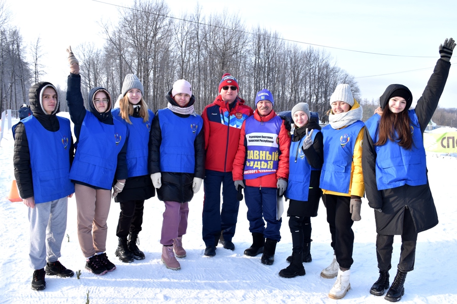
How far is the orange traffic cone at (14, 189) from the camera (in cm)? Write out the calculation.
Edges: (12, 180), (20, 201)
Real size ~ 26.1 cm
Apparent size = sqrt((20 - 12)**2 + (201 - 180)**2) = 22 px
Focal length ~ 300 px
Distance from the camera = focal length * real size / apparent size = 300 * 26.1 / 22 = 355.9 cm
